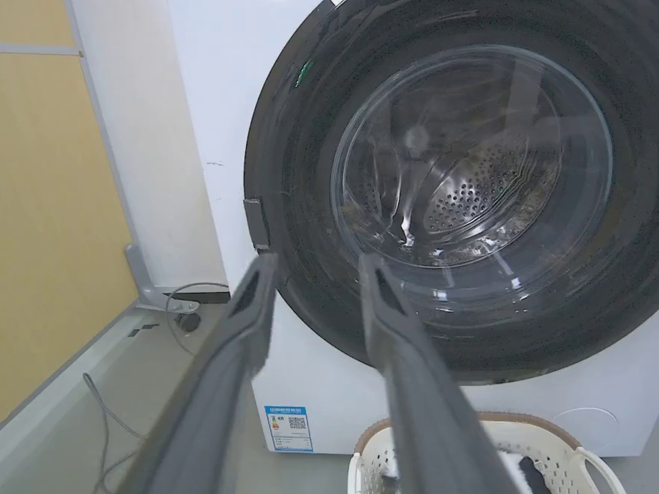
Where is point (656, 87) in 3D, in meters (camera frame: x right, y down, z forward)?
(0.301, -0.147, 0.323)

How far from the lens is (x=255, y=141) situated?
0.39 metres

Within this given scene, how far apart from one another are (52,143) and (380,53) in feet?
2.83

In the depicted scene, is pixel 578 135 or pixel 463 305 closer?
pixel 578 135

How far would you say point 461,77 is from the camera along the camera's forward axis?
0.38 meters

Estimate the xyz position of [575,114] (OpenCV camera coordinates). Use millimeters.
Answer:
(261, -141, 382)

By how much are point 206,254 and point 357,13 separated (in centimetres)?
97.4

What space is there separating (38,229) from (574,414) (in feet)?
3.60

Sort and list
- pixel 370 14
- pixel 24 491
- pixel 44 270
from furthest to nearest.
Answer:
1. pixel 44 270
2. pixel 24 491
3. pixel 370 14

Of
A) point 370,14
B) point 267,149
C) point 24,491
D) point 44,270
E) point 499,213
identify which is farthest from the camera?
point 44,270

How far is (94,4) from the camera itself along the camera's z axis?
0.89 metres

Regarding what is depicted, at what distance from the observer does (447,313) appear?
475 mm

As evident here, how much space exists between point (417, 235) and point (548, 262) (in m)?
0.16

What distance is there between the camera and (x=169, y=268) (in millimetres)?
1202

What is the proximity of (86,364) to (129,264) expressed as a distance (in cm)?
30.5

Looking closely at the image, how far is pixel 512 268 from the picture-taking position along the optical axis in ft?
1.57

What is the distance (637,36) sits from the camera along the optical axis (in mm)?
308

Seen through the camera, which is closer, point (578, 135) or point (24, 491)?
point (578, 135)

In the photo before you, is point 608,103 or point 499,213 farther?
point 499,213

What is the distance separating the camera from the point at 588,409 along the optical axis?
52.7 cm

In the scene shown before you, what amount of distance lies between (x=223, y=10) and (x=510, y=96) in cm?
31.3

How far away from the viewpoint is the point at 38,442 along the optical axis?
76.7 cm

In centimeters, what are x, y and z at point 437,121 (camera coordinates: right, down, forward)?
(12.3, -14.4, 41.7)
